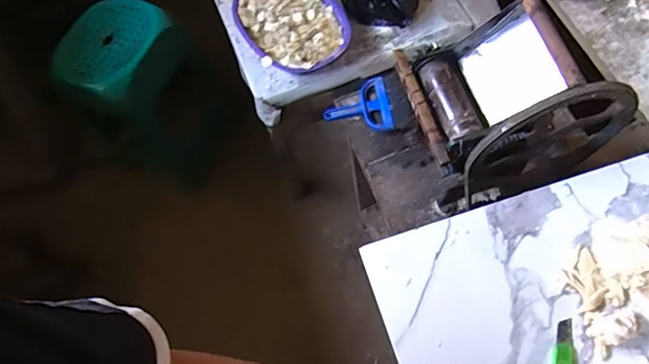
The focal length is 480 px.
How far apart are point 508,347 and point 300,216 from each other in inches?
42.54

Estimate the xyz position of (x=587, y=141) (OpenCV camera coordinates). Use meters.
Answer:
(0.439, -0.067, 0.777)

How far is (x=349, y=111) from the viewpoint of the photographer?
3.441 feet

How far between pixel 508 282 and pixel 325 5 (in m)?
0.79

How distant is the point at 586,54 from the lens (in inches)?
41.32

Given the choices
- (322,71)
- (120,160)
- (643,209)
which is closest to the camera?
(643,209)

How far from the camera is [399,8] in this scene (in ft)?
3.72

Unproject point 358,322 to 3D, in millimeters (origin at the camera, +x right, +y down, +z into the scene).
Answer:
(110, 444, 1494)

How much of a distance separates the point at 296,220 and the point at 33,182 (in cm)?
91.5

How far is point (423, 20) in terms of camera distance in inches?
45.74

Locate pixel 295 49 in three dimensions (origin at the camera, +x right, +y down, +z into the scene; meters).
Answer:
(-0.062, -0.293, 1.088)

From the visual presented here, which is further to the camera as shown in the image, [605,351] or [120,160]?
[120,160]

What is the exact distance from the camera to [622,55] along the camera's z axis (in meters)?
1.03

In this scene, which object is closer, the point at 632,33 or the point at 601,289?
the point at 601,289

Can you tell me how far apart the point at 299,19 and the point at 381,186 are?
1.481 feet

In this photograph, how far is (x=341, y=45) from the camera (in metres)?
1.09

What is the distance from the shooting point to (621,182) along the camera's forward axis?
67.9cm

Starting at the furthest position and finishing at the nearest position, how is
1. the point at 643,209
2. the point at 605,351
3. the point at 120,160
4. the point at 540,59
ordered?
the point at 120,160 → the point at 540,59 → the point at 643,209 → the point at 605,351

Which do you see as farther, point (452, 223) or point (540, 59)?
point (540, 59)

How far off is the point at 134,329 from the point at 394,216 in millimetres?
626

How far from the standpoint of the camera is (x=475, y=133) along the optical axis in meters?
0.71

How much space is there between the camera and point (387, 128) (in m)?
1.01

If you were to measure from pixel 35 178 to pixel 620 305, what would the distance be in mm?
1778
